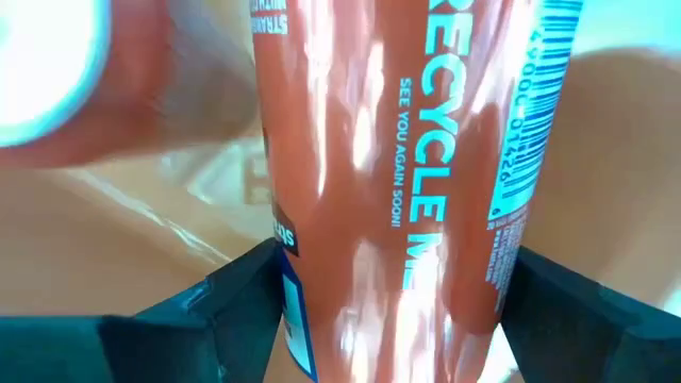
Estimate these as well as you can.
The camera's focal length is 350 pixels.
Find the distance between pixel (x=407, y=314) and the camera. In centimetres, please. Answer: around 7.4 centimetres
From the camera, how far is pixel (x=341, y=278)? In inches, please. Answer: around 2.9 inches
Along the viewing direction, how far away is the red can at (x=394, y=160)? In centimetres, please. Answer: around 6.3 centimetres
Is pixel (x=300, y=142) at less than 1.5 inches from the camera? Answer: no
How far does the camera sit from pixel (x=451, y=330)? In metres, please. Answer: around 0.077 metres
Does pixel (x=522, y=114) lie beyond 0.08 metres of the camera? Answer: no
